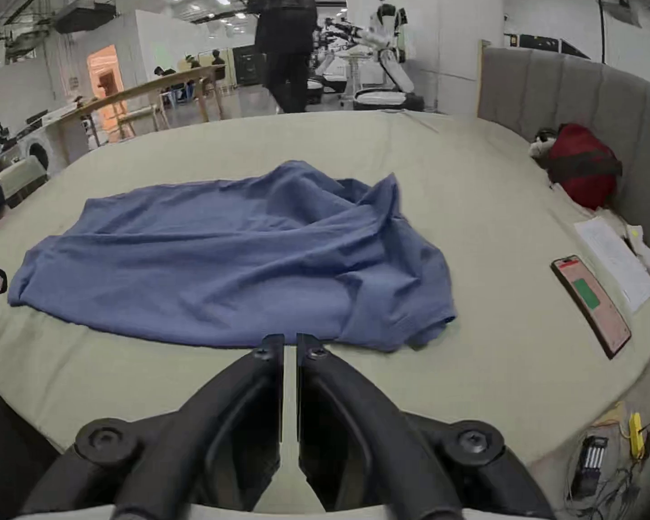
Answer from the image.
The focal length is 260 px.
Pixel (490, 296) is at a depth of 25.3cm.
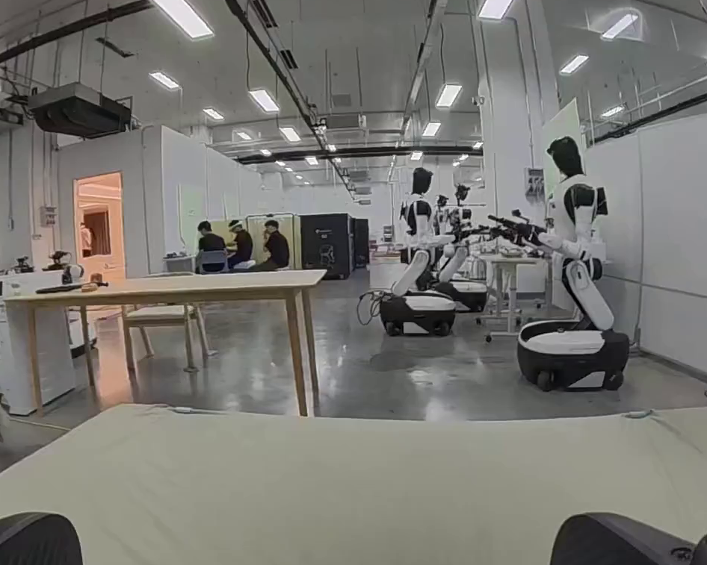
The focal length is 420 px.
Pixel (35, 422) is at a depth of 188.9cm.
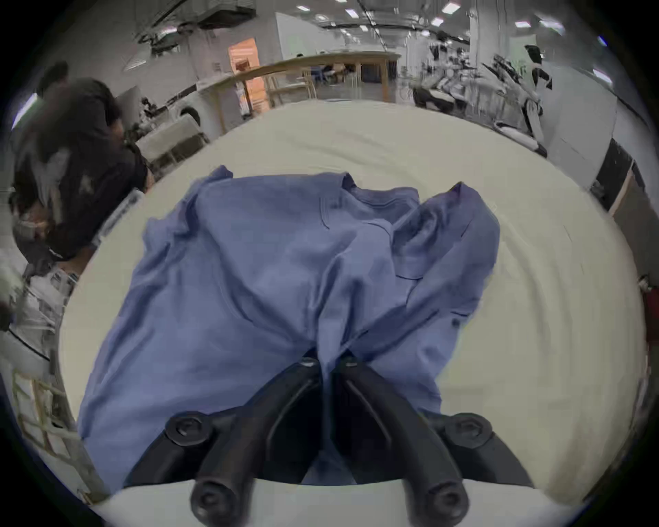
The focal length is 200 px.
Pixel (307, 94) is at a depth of 206.4cm.
